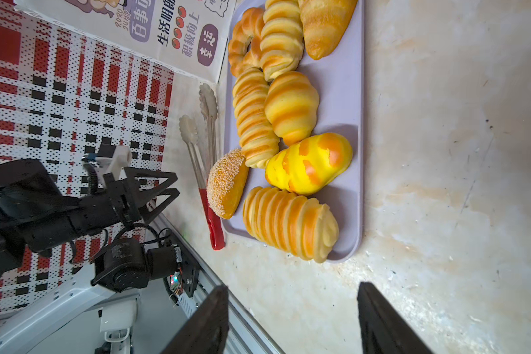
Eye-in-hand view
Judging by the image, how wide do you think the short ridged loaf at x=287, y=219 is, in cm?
My estimate is 6.1 cm.
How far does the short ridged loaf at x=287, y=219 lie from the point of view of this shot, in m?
Estimated at 0.228 m.
